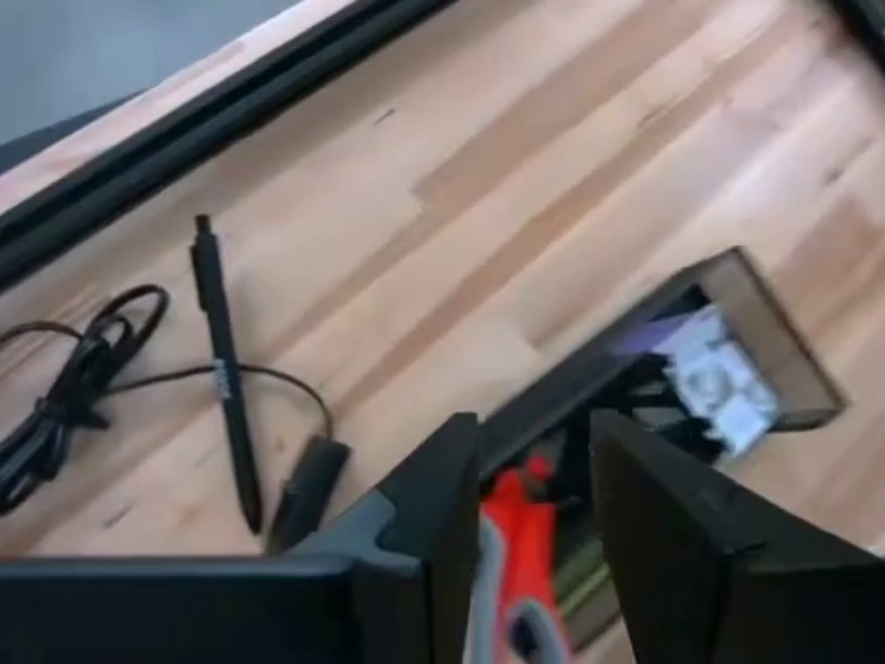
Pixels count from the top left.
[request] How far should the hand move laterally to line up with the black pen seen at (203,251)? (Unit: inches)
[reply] Approximately 5.7 inches to the left.
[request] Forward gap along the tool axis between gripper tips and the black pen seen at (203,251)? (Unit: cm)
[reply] Roughly 17.7 centimetres.
